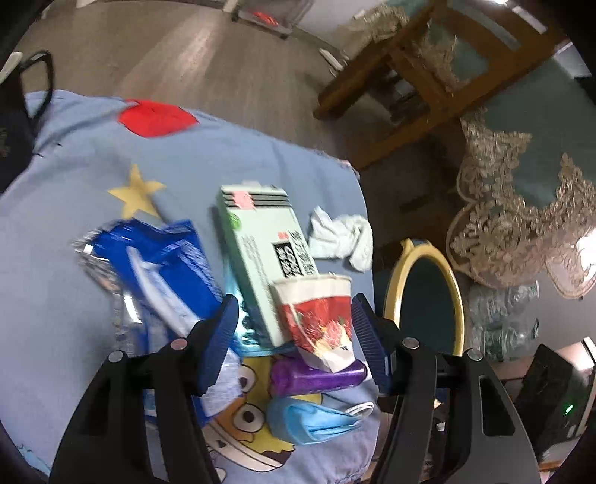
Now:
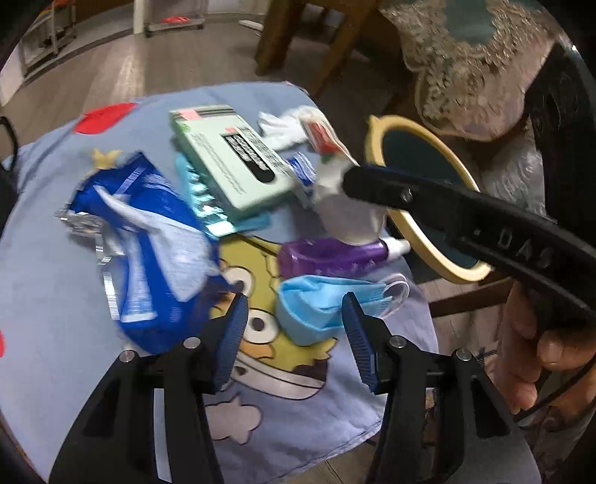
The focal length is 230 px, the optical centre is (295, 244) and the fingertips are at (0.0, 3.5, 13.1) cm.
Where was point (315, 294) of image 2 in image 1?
[308, 415]
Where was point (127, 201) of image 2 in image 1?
[158, 271]
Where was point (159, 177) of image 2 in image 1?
[199, 254]
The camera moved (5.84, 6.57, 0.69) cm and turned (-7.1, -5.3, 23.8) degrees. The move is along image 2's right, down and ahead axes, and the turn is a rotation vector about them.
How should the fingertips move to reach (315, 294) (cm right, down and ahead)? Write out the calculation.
Same point in image 1: (308, 415)
Lens distortion: too large to triangulate
Depth by eye: about 13.5 cm
Right of the camera = (x - centre x) * depth / focal length = (315 - 295) * 13.5 / 230 = 1.2 cm
Down from the camera = (y - centre y) * depth / focal length = (294 - 244) * 13.5 / 230 = 2.9 cm
Offset = (right, down, depth) - fingertips = (1.2, 2.9, 13.5) - (0.0, 3.5, 13.1) = (1.2, -0.6, 0.4) cm
Between the fingers? maybe
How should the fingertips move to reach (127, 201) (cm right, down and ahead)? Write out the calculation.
Same point in image 1: (158, 271)
Lens distortion: too large to triangulate
Depth by eye: about 13.5 cm
Right of the camera: about -12.4 cm
Down from the camera: about -3.1 cm
Offset = (right, down, depth) - fingertips = (-12.4, -3.1, 13.5) - (0.0, 3.5, 13.1) = (-12.4, -6.6, 0.4) cm
Between the fingers? no
